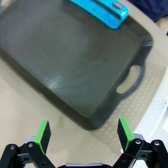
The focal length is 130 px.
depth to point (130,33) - 30.3cm.
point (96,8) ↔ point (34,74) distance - 20.8cm.
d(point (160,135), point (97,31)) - 31.0cm.
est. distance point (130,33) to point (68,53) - 17.3cm.
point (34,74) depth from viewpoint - 24.9cm.
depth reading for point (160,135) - 27.1cm.
